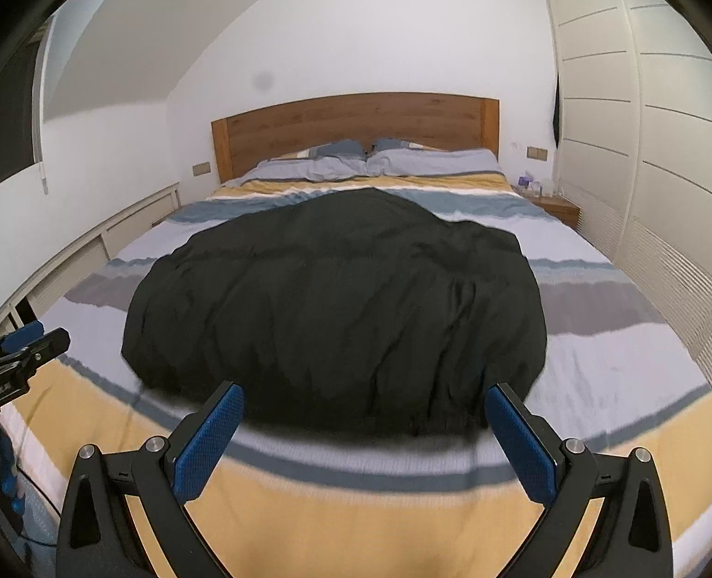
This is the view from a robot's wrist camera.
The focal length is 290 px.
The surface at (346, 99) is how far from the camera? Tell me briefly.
I'd estimate 140.5 cm.
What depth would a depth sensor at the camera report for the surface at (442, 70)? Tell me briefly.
124.7 cm or so.
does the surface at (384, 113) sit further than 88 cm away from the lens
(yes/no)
Yes.
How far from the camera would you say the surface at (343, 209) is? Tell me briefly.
That's 35.7 cm.
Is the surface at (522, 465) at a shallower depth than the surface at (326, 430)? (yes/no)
Yes.
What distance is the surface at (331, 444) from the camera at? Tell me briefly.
It's about 24.2 cm away.
